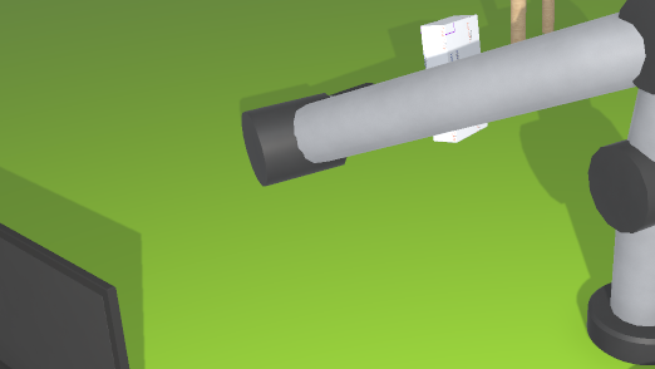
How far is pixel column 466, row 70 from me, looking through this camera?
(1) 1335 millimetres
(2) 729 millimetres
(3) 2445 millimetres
(2)

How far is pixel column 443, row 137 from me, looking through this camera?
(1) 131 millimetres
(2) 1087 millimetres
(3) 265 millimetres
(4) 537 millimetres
(2)

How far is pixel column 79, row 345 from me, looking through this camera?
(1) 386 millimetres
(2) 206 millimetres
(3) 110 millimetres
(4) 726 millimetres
(4)

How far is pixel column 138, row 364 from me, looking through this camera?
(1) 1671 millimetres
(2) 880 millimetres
(2)

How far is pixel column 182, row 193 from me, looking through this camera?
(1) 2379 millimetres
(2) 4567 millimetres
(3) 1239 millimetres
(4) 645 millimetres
(3)

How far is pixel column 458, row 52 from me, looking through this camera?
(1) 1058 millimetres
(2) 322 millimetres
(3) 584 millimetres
(1)

